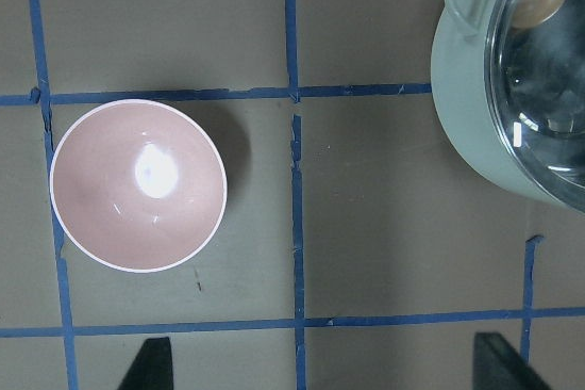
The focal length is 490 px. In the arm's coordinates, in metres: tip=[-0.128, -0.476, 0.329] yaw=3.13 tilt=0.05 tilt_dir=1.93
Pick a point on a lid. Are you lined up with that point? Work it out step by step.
Lid: pixel (551, 54)
Where the gripper would land: (288, 178)
Error right in the image: about 0.229 m
Error up in the image: about 0.115 m
Image right, in the arm's axes = (cos(yaw), sin(yaw)) = (cos(3.13), sin(3.13)) = (-1.000, 0.012)
Image up, in the arm's axes = (-sin(yaw), cos(yaw)) = (-0.012, -1.000)
Move = error right * image right + error up * image up = 0.229 * (-1.000, 0.012) + 0.115 * (-0.012, -1.000) = (-0.230, -0.112) m
Goal = tip + move = (-0.128, -0.476) + (-0.230, -0.112) = (-0.358, -0.588) m
Distance to move = sqrt((-0.230)^2 + (-0.112)^2) = 0.256 m
Lined up (within 0.02 m)? 0.256 >= 0.02, so no
